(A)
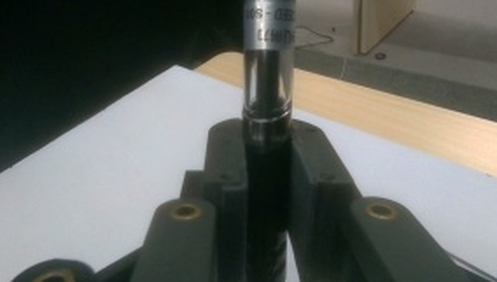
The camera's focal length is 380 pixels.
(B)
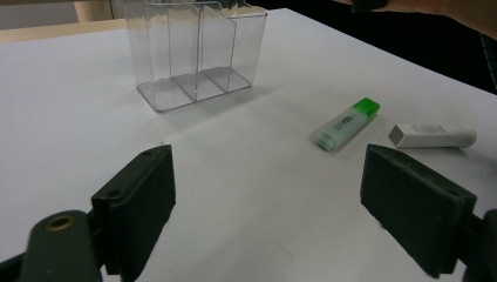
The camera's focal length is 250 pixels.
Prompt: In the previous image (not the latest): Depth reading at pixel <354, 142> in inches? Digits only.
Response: 14.3

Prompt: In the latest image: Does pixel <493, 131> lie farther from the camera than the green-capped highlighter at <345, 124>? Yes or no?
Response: yes

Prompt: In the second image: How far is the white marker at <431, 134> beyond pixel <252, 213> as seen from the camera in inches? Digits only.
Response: 3.1

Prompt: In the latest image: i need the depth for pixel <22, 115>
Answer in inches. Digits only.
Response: 8.6

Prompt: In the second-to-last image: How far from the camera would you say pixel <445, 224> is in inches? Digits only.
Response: 11.2

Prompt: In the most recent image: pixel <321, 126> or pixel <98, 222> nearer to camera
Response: pixel <98, 222>

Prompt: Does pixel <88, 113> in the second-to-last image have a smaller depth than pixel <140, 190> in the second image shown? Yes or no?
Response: no

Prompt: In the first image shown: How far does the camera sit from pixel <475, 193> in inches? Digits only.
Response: 11.9

